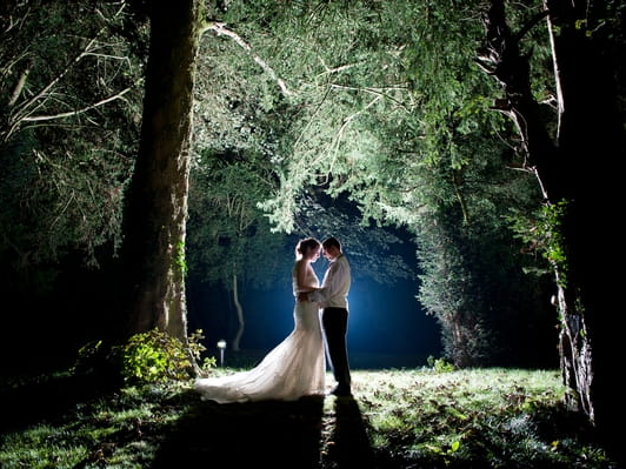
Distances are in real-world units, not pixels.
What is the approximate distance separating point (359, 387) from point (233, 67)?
31.0 ft

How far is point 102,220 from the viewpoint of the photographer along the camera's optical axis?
15813 millimetres

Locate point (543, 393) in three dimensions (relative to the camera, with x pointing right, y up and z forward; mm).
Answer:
(3517, -2428, 7314)

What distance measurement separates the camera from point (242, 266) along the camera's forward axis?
2537 cm

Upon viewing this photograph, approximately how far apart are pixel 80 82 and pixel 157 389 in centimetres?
1052

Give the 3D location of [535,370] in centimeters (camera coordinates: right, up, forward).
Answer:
(560, -342, 1201)

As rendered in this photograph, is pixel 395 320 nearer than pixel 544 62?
No

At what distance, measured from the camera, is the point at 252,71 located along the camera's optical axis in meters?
13.8

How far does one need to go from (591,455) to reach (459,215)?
12.7 m

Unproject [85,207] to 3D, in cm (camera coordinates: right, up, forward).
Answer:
(-727, 86, 1568)

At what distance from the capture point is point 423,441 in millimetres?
4936

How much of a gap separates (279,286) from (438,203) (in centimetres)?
1527

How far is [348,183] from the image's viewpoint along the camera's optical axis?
16379 millimetres

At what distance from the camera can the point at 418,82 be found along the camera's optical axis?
28.5ft

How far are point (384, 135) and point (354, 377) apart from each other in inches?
278

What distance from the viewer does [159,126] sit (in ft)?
26.9

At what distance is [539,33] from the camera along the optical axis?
955cm

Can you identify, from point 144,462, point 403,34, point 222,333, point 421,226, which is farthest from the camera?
point 222,333

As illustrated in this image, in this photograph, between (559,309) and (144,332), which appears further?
(144,332)

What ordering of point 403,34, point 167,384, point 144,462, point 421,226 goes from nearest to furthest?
point 144,462, point 167,384, point 403,34, point 421,226

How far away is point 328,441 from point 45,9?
1233cm

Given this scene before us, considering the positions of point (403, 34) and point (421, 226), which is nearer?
point (403, 34)

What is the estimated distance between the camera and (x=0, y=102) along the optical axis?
12547mm
